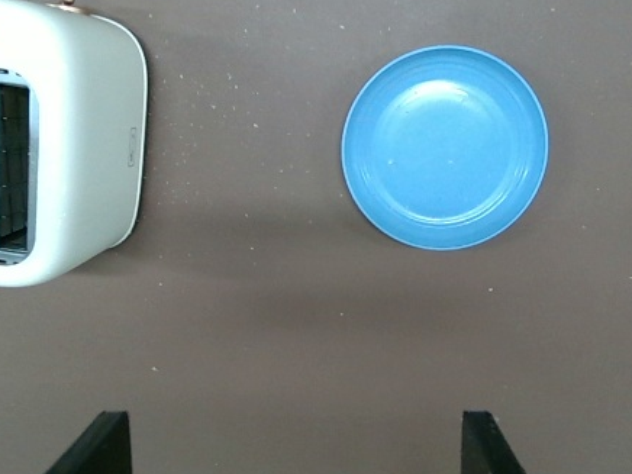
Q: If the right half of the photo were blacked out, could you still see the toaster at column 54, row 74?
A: yes
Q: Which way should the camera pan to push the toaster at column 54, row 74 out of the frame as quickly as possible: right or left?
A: right
